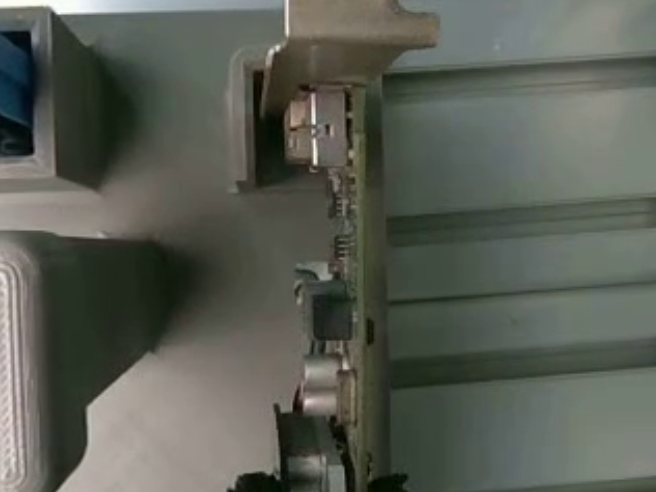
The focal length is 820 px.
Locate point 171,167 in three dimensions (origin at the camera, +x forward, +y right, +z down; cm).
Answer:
(22.1, -4.3, -2.1)

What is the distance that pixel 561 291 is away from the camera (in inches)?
9.13

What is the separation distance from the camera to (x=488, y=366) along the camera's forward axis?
0.23 meters

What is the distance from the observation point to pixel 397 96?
229 mm

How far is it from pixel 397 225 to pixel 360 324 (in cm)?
8.7

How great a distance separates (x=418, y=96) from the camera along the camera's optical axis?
0.753 ft

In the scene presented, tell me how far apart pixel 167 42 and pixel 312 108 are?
0.09m

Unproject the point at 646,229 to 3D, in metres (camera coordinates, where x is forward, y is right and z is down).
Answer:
(0.233, 0.089, -0.005)

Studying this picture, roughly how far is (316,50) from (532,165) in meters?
0.13

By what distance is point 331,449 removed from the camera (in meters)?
0.15

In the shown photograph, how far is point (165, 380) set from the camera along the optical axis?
221mm

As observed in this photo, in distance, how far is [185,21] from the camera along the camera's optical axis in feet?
0.72

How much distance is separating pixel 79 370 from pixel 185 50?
0.14 metres

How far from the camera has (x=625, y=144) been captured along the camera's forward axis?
23.2cm

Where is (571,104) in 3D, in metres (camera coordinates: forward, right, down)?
(0.232, 0.068, -0.039)

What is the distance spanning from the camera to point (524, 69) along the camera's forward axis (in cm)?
23.1

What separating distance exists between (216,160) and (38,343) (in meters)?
0.14

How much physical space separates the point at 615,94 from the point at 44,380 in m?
0.19
